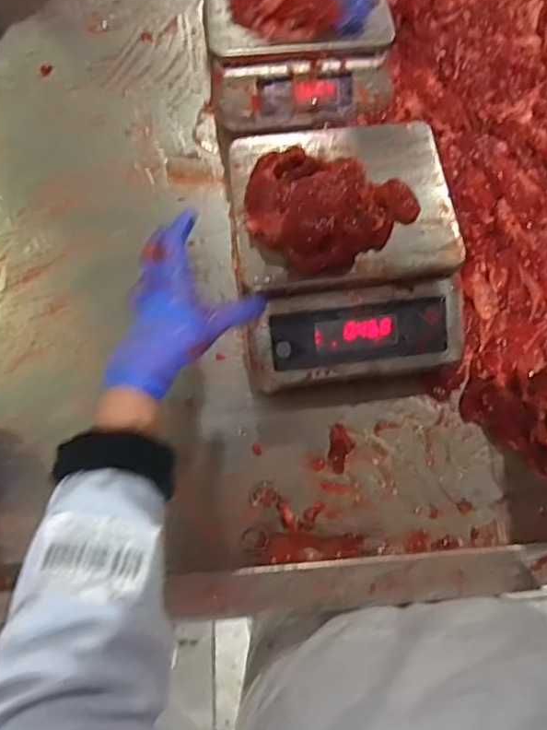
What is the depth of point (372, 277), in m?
0.56
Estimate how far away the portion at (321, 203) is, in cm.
55.0
